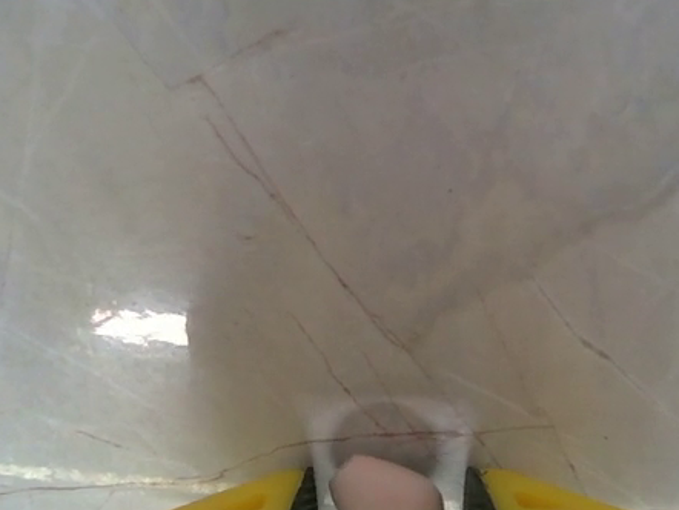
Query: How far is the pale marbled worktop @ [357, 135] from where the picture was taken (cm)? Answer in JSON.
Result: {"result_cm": 7}
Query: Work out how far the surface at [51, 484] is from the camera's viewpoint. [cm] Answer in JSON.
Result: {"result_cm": 10}
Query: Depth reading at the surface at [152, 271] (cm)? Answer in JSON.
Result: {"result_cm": 8}
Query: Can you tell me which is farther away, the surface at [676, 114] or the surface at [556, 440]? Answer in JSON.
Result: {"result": "surface at [556, 440]"}
